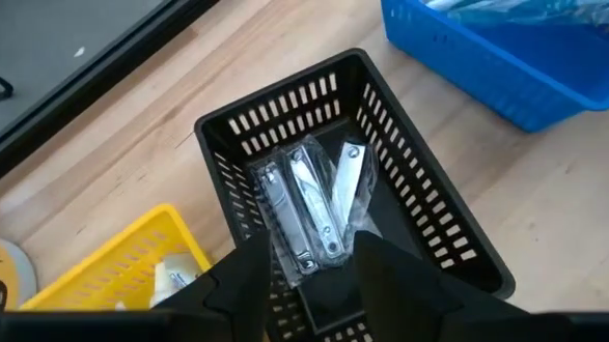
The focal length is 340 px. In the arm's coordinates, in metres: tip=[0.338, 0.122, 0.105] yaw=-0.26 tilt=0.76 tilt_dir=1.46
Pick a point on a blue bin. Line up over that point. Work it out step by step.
Blue bin: pixel (565, 62)
Spot straight below the gripper: (326, 287)
Offset right in the picture ≈ 0.172 m
Offset up in the picture ≈ 0.143 m
Picture right, in the arm's axes = (cos(yaw), sin(yaw)) = (cos(-0.26), sin(-0.26)) = (0.966, -0.257)
Picture up, in the arm's axes = (-sin(yaw), cos(yaw)) = (0.257, 0.966)
Move = offset right × picture right + offset up × picture up = 0.172 × (0.966, -0.257) + 0.143 × (0.257, 0.966) = (0.203, 0.094) m
Goal = tip + move = (0.338, 0.122) + (0.203, 0.094) = (0.541, 0.216) m
Distance to move = √(0.203² + 0.094²) = 0.224 m
Lined up to begin with (within 0.02 m)? 0.224 ≥ 0.02, so no
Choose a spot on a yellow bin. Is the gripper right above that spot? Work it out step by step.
Yellow bin: pixel (111, 279)
Spot straight below the gripper: (326, 287)
Offset right in the picture ≈ -0.124 m
Offset up in the picture ≈ 0.003 m
Picture right, in the arm's axes = (cos(yaw), sin(yaw)) = (cos(-0.26), sin(-0.26)) = (0.966, -0.257)
Picture up, in the arm's axes = (-sin(yaw), cos(yaw)) = (0.257, 0.966)
Move = offset right × picture right + offset up × picture up = -0.124 × (0.966, -0.257) + 0.003 × (0.257, 0.966) = (-0.119, 0.035) m
Goal = tip + move = (0.338, 0.122) + (-0.119, 0.035) = (0.219, 0.157) m
Distance to move = √((-0.119)² + 0.035²) = 0.124 m
Lined up (within 0.02 m)? 0.124 ≥ 0.02, so no
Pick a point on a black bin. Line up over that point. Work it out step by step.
Black bin: pixel (333, 103)
Spot straight below the gripper: (326, 287)
Offset right in the picture ≈ 0.012 m
Offset up in the picture ≈ 0.117 m
Picture right, in the arm's axes = (cos(yaw), sin(yaw)) = (cos(-0.26), sin(-0.26)) = (0.966, -0.257)
Picture up, in the arm's axes = (-sin(yaw), cos(yaw)) = (0.257, 0.966)
Move = offset right × picture right + offset up × picture up = 0.012 × (0.966, -0.257) + 0.117 × (0.257, 0.966) = (0.042, 0.110) m
Goal = tip + move = (0.338, 0.122) + (0.042, 0.110) = (0.380, 0.232) m
Distance to move = √(0.042² + 0.110²) = 0.118 m
Lined up to begin with (within 0.02 m)? 0.118 ≥ 0.02, so no
